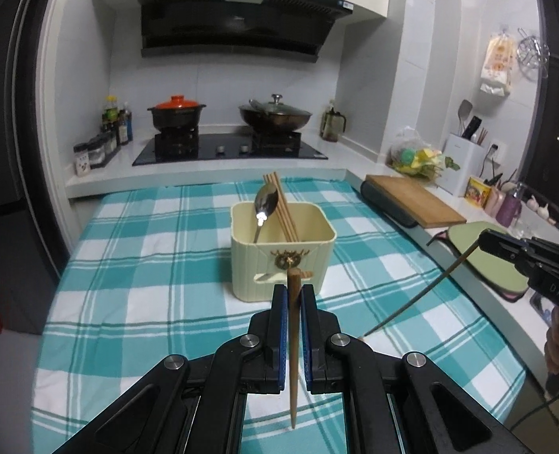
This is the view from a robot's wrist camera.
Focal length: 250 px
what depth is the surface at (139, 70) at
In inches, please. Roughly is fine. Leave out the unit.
35
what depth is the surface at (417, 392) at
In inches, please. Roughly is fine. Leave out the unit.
2
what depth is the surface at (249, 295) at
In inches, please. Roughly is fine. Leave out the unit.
15
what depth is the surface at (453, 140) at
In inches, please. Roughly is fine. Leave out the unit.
31
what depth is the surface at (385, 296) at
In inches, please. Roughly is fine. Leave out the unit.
17
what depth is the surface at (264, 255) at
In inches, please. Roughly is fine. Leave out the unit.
14
